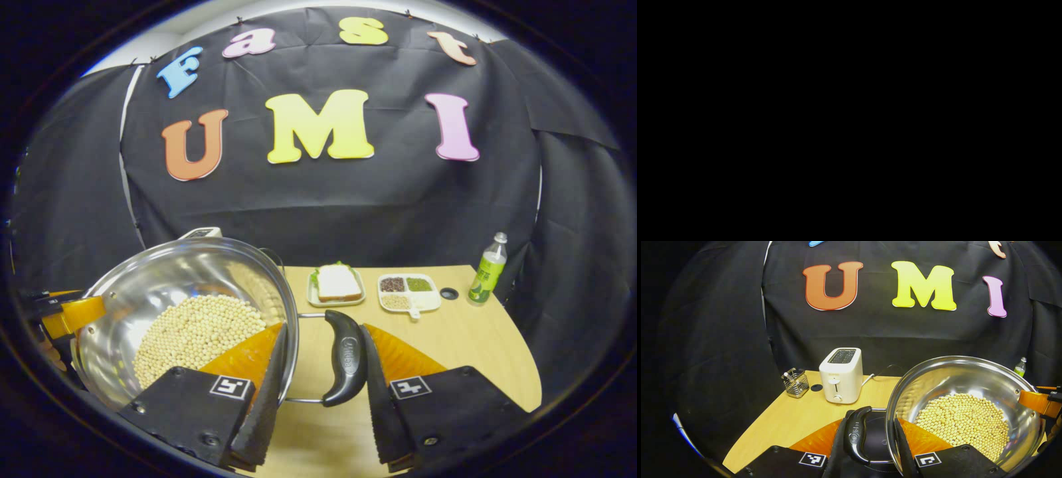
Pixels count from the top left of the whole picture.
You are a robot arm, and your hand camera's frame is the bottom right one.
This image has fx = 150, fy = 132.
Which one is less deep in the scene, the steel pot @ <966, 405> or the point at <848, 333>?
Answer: It's the steel pot @ <966, 405>.
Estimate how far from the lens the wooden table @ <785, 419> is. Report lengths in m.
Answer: 0.405 meters or so.
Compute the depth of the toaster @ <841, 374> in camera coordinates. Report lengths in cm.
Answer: Close to 42.7 centimeters.
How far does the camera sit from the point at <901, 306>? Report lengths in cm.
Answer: Approximately 62.1 centimeters.
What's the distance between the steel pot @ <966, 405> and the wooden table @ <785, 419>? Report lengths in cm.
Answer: About 49.2 centimeters apart.
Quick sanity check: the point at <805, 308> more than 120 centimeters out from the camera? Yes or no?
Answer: No.
